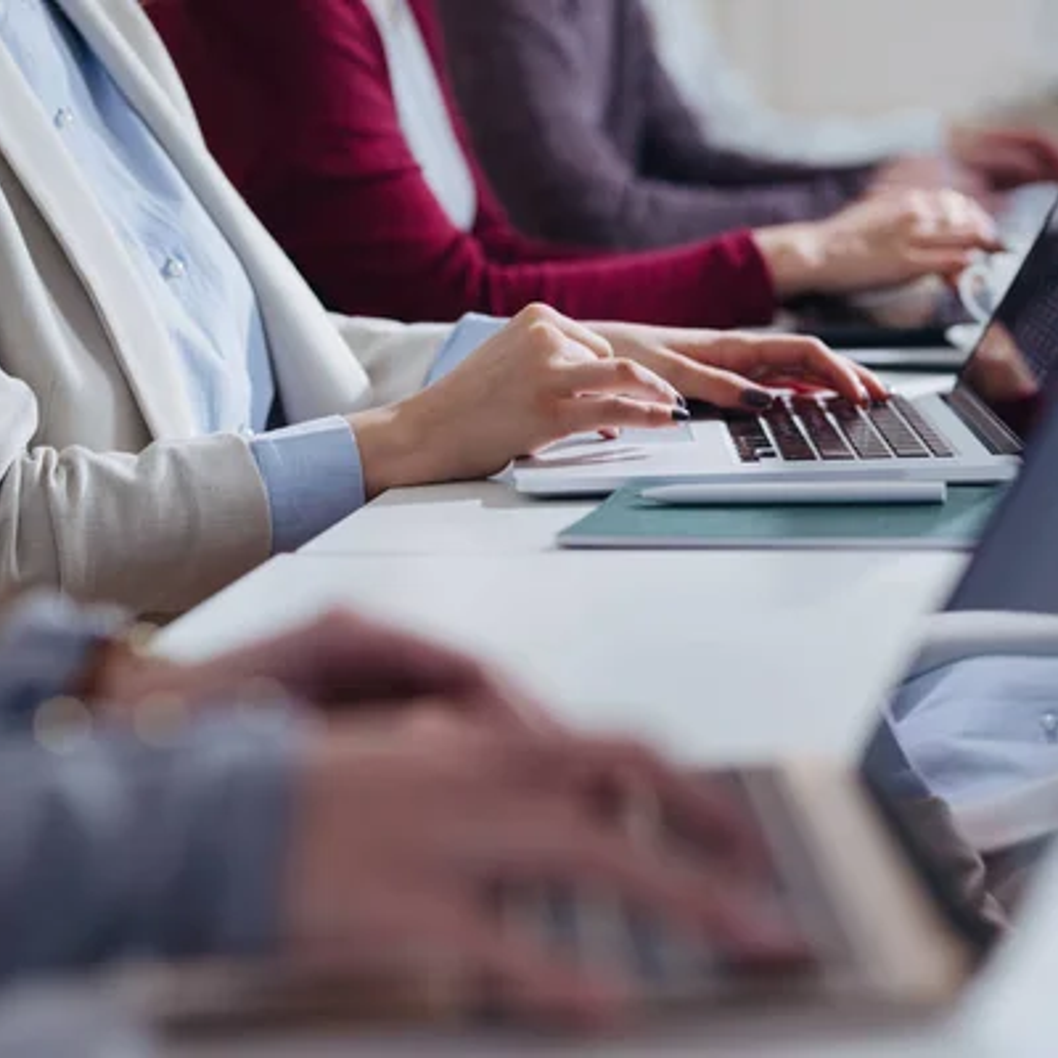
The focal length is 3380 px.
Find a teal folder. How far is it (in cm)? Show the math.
Location: (792, 522)
Edges: (564, 532), (993, 511)
Size in the image = sqrt((993 - 564)**2 + (532 - 511)**2) = 430 px
Physical size ~ 18.6 cm
Distance = focal length * physical size / size in the image = 3380 * 18.6 / 430 = 146.2 cm
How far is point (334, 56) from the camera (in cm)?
221.0
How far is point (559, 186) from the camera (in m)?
2.68
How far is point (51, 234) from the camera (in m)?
1.72
